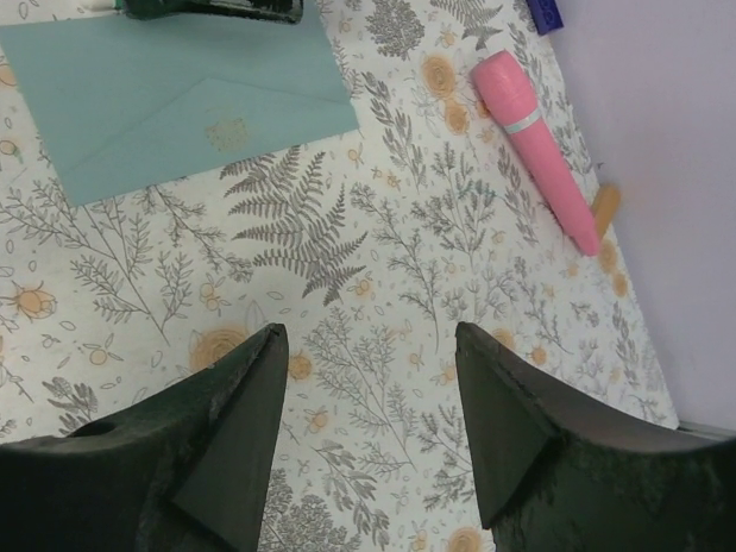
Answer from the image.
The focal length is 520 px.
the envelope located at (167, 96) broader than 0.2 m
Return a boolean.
False

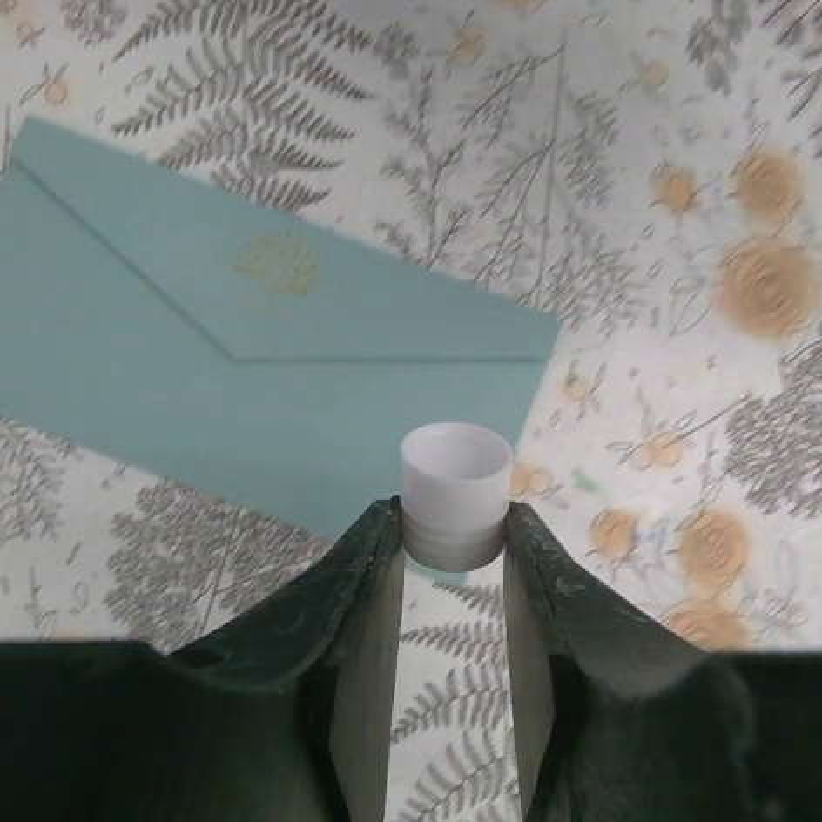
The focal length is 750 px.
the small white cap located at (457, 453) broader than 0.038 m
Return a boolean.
False

